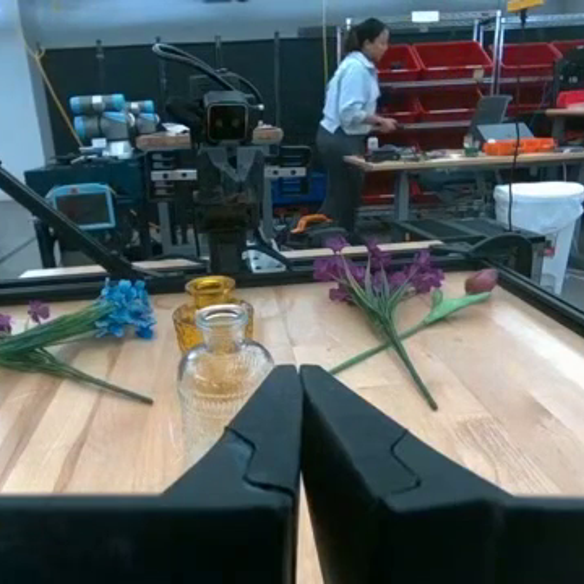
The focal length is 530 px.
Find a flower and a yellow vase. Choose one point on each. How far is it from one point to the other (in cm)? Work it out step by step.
Flower: at (124, 294), depth ≈ 62.6 cm
Yellow vase: at (210, 289), depth ≈ 45.2 cm
Offset across the image ≈ 11.6 cm
Depth offset = 62.6 − 45.2 = 17.4 cm
Straight-line distance = √(offset across the image² + depth offset²) = √(11.6² + 17.4²) = 20.9 cm
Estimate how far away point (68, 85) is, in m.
4.543
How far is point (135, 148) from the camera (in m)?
2.729
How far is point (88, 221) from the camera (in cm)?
269.9
